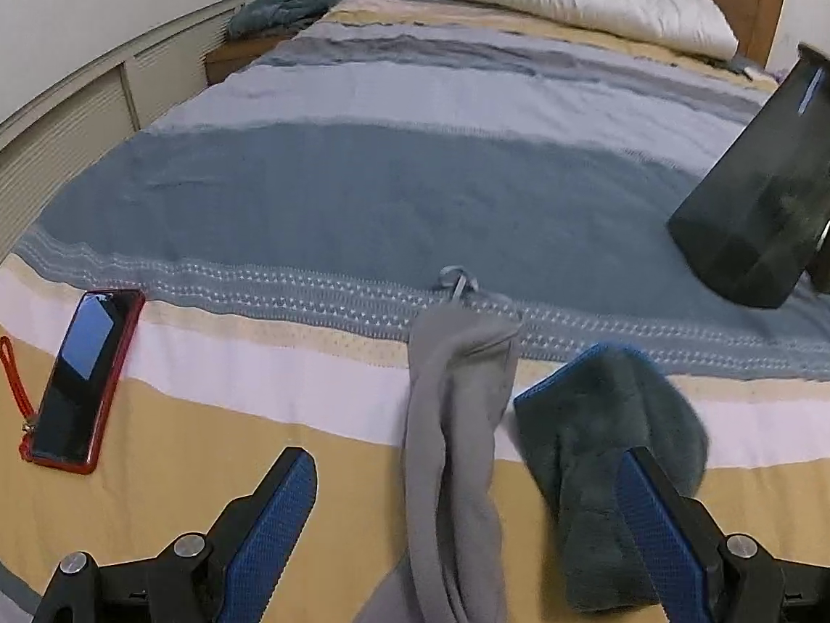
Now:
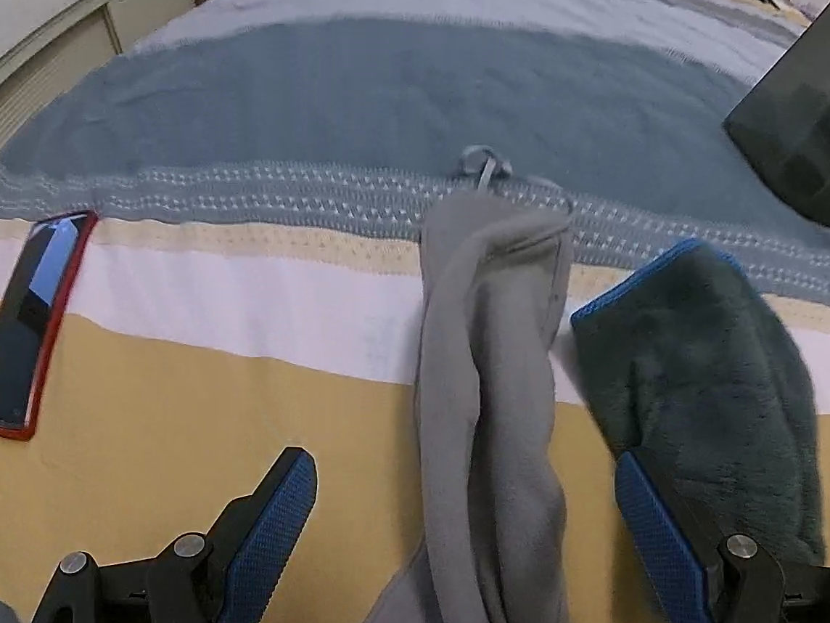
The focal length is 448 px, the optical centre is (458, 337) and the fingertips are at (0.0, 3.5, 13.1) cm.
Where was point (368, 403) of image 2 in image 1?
[368, 458]
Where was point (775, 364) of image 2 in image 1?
[660, 433]
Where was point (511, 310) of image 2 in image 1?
[468, 396]
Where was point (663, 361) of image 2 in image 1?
[578, 431]
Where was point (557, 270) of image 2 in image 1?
[507, 366]
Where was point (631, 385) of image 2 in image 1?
[556, 448]
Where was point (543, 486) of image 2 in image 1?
[487, 516]
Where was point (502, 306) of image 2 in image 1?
[463, 393]
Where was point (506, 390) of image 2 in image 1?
[462, 450]
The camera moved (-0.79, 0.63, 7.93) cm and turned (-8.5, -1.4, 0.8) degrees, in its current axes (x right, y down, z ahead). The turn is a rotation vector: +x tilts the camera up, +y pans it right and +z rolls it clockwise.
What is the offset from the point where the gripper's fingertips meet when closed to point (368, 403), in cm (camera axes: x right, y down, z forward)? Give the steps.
In image 1: (368, 458)
Lens distortion: too large to triangulate
Depth by eye ≈ 17.2 cm
Right of the camera = (x - centre x) * depth / focal length = (368 - 458) * 17.2 / 448 = -3.5 cm
Down from the camera = (y - centre y) * depth / focal length = (403 - 337) * 17.2 / 448 = 2.5 cm
From the fingertips = (right, down, depth) - fingertips = (-3.5, 2.5, 17.2) - (0.0, 3.5, 13.1) = (-3.5, -1.0, 4.1) cm
Would closing now pinch that exact spot? no
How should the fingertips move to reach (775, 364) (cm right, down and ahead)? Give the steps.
In image 1: (660, 433)
Lens distortion: too large to triangulate
Depth by eye ≈ 13.6 cm
Right of the camera ≈ 11.8 cm
Down from the camera ≈ 1.0 cm
From the fingertips = (right, down, depth) - fingertips = (11.8, 1.0, 13.6) - (0.0, 3.5, 13.1) = (11.8, -2.5, 0.5) cm
Would closing now pinch that exact spot? no
